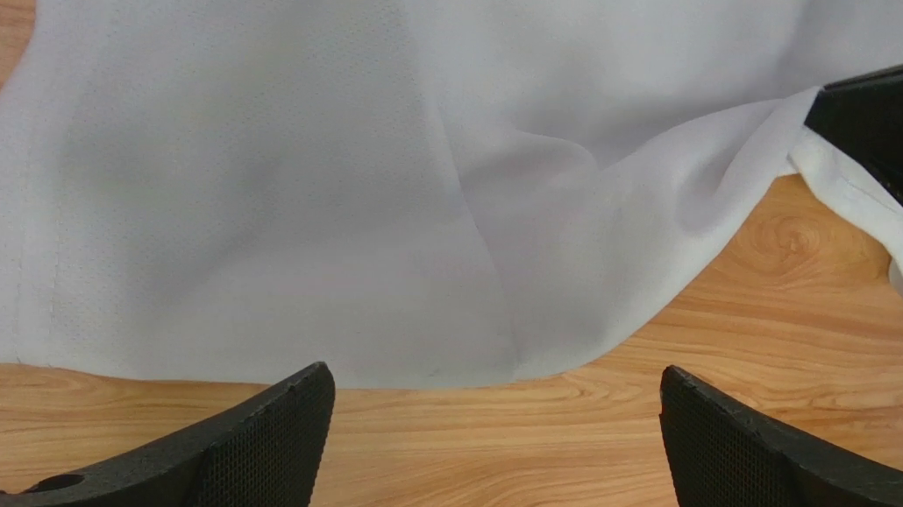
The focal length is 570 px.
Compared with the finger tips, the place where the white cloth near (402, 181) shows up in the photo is higher.
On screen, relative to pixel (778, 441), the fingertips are higher.
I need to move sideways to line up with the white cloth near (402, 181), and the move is 1.2 inches left.
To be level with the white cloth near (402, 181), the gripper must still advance 2.5 inches.
